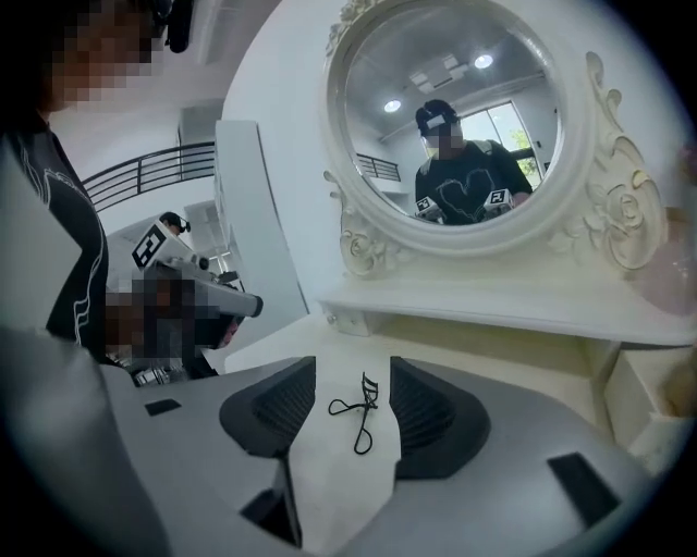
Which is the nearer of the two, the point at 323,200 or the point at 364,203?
the point at 364,203

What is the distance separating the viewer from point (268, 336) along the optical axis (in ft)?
1.581

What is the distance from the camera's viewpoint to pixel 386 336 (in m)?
0.332

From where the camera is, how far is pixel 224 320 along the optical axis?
175 millimetres

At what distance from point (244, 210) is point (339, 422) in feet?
3.123

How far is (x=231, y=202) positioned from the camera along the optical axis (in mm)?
701

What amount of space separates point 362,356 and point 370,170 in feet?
1.385

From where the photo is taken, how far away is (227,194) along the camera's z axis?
2.241 feet

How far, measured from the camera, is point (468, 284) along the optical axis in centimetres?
24.8

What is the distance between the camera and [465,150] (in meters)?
0.210

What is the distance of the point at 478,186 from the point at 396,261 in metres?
0.218

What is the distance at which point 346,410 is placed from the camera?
7.44 inches

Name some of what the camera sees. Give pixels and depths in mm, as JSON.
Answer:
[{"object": "eyelash curler", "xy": [366, 406], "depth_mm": 181}]

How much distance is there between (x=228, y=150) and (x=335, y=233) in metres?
0.849

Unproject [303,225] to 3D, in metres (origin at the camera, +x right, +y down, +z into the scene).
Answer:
(-0.196, -0.230, 0.681)

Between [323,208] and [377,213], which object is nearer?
[377,213]

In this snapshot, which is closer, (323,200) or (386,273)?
(386,273)

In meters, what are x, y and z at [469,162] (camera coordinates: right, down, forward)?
(0.210, -0.203, 0.213)
